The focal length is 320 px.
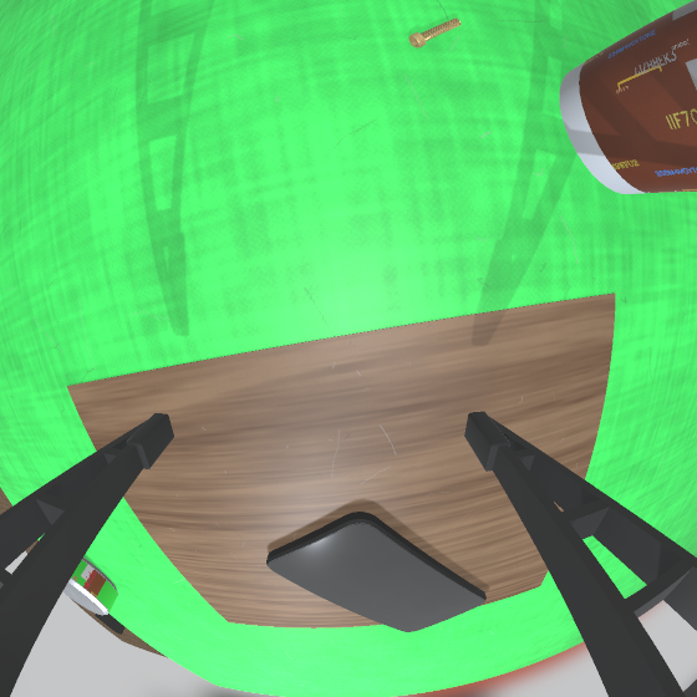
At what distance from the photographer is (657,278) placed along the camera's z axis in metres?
0.106

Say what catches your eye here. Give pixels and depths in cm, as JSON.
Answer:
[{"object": "can", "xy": [91, 589], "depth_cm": 16.7}, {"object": "bolt", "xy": [433, 32], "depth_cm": 7.4}, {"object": "phone", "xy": [375, 574], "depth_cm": 15.3}]

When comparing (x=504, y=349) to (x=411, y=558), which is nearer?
(x=504, y=349)

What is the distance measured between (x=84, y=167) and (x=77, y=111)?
3.5cm

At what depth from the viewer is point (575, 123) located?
0.265 feet

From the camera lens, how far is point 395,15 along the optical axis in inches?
2.95

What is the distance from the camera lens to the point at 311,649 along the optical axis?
0.722ft

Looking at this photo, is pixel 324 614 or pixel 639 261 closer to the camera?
pixel 639 261

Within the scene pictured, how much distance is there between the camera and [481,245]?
0.106 meters

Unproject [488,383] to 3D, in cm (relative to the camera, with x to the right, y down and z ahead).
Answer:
(5.8, 1.5, 12.3)

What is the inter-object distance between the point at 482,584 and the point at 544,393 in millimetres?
162

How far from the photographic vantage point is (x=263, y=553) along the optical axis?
0.159 meters

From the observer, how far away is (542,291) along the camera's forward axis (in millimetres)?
111

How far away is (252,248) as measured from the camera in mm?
107

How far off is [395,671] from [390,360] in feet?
1.441

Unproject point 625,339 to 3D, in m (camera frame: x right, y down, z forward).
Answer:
(0.138, -0.005, 0.117)

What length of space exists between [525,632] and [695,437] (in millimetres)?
296
